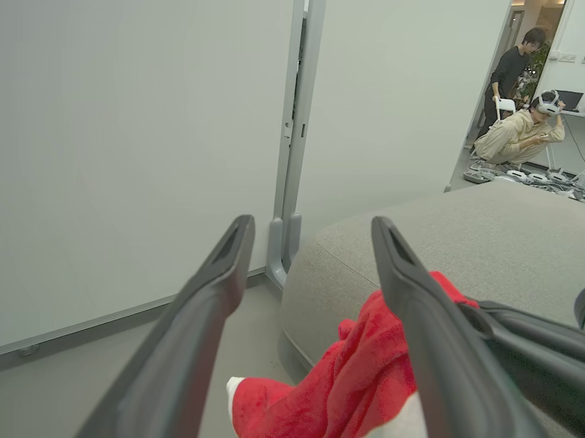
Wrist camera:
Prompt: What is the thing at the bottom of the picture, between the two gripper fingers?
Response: It's a piece of bright red, soft-looking fabric with a bit of white at its edge.

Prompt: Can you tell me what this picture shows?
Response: It shows a gripper's two grey fingers near a red piece of fabric beside a light grey upholstered seat, with pale panels behind and two people in the background.

Prompt: The surface at (129, 82) — depth? Use inches.
Response: 19.9 in

Prompt: Tell me which of the surface at (450, 101) and the surface at (271, 76) is more distant from the lens.
Response: The surface at (450, 101)

Prompt: Which of the surface at (422, 210) or the clothing at (365, 378) is the shorter distance from the camera?
Response: The clothing at (365, 378)

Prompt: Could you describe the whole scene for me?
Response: Two dark grey gripper fingers reach into an indoor room, with bright red fabric between them next to a rounded, light grey upholstered piece of furniture. Large pale panels with a metal frame fill much of the background. At the upper right, one person in dark clothes stands by a white chair while another in beige crouches with a white headset on their head.

